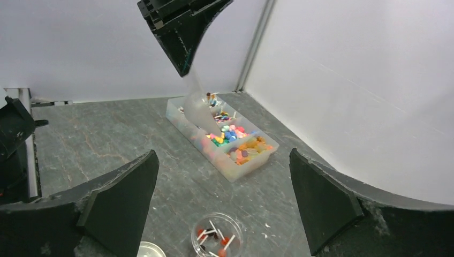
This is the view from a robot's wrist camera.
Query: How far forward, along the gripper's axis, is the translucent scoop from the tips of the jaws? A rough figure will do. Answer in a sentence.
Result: That'd be 18 cm.
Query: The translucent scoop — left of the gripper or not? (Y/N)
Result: Y
